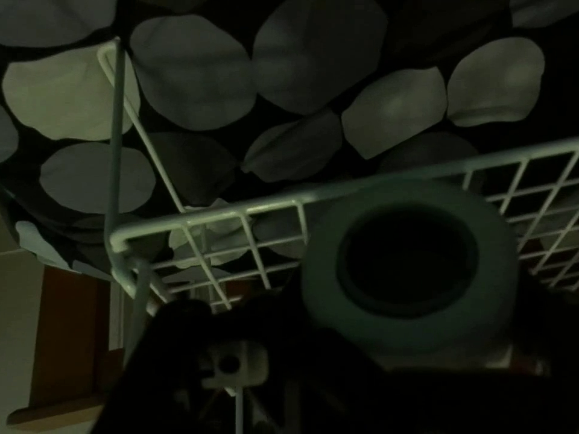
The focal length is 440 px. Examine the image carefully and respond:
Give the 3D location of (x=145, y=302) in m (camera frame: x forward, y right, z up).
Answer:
(0.201, -0.064, -0.038)

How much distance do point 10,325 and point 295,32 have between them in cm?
144.5

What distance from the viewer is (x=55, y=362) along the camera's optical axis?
0.558 metres

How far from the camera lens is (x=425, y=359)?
4.26 inches

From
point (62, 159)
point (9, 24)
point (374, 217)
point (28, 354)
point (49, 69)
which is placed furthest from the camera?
point (28, 354)

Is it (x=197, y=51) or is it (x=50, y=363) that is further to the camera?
(x=50, y=363)

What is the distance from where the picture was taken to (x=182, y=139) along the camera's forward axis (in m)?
0.368

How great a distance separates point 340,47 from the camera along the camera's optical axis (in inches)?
12.02

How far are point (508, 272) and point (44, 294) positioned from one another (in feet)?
2.040

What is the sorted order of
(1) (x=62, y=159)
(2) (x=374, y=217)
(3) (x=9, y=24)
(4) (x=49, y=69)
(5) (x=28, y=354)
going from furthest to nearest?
(5) (x=28, y=354) → (1) (x=62, y=159) → (4) (x=49, y=69) → (3) (x=9, y=24) → (2) (x=374, y=217)

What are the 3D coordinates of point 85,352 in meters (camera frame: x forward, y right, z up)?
(0.560, -0.249, -0.167)

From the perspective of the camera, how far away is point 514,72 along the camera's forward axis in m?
0.361

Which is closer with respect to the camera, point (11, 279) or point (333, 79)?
point (333, 79)

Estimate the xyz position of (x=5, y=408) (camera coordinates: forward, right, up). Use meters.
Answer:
(1.276, -0.780, -0.530)

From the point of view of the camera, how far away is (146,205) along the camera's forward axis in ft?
1.490

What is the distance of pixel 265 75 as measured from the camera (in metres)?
0.315

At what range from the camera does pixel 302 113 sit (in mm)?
349

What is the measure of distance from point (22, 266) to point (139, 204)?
1245 millimetres

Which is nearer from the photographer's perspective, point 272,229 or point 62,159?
point 62,159

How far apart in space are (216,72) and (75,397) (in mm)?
432

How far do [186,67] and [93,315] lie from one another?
0.400 meters

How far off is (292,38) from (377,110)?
103 mm

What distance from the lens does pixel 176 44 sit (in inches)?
11.53
